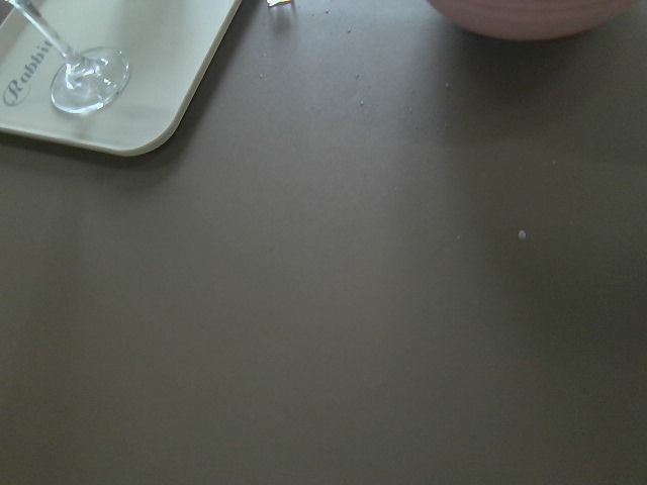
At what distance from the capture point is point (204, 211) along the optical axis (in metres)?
0.327

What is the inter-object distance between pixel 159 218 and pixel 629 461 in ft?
1.000

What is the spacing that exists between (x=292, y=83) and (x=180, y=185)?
118 millimetres

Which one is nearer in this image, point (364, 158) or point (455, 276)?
point (455, 276)

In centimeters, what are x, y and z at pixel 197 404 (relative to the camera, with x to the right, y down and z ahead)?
(-7.1, 9.0, 26.5)

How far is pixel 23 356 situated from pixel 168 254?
4.41 inches

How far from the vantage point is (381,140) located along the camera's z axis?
0.323 metres

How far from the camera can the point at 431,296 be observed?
0.871 feet

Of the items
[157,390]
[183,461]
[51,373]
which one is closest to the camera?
[183,461]

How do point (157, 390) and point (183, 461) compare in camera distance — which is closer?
point (183, 461)

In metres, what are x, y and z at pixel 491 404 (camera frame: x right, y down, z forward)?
(0.084, 0.080, 0.234)

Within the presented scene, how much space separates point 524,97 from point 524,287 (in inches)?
5.40

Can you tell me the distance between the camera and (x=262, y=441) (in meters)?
0.249

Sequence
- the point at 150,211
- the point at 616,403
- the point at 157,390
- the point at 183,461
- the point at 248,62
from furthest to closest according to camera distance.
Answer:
the point at 248,62, the point at 150,211, the point at 157,390, the point at 183,461, the point at 616,403

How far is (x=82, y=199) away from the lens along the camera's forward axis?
0.354 meters

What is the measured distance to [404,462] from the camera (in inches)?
9.09

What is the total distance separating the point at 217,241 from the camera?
312mm

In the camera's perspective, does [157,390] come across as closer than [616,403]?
No

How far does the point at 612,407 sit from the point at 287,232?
20.0cm

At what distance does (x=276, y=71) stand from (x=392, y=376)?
25.5 centimetres

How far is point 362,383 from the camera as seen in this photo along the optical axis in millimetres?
252

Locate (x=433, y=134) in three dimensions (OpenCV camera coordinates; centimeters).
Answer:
(7.3, -7.4, 31.6)

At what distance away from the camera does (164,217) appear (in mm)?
331
